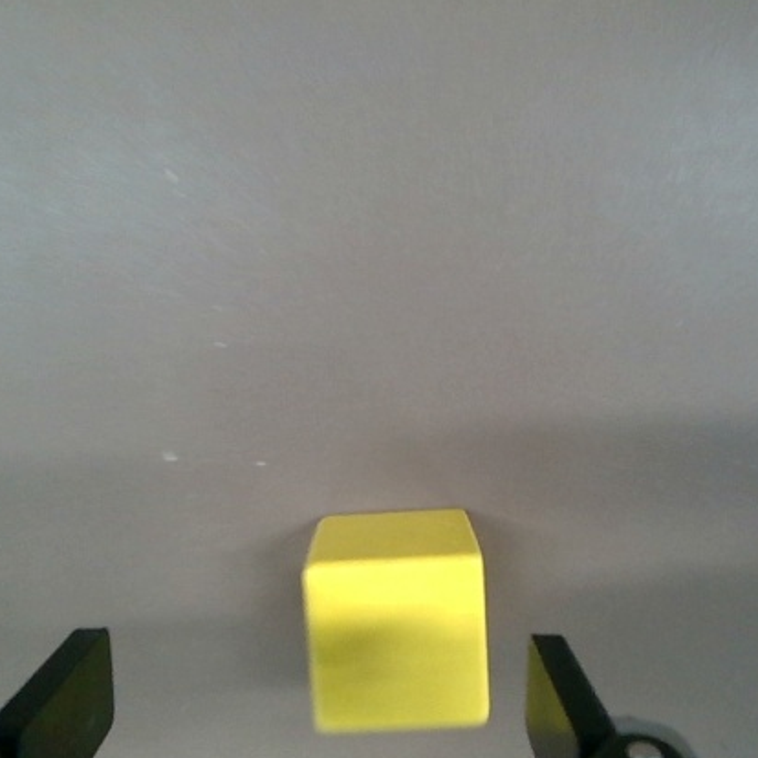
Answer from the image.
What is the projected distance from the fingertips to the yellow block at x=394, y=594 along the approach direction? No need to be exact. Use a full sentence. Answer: Projected onto the approach axis, the distance from the fingertips to the yellow block at x=394, y=594 comes to 2 centimeters.
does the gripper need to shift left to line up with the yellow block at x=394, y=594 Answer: No
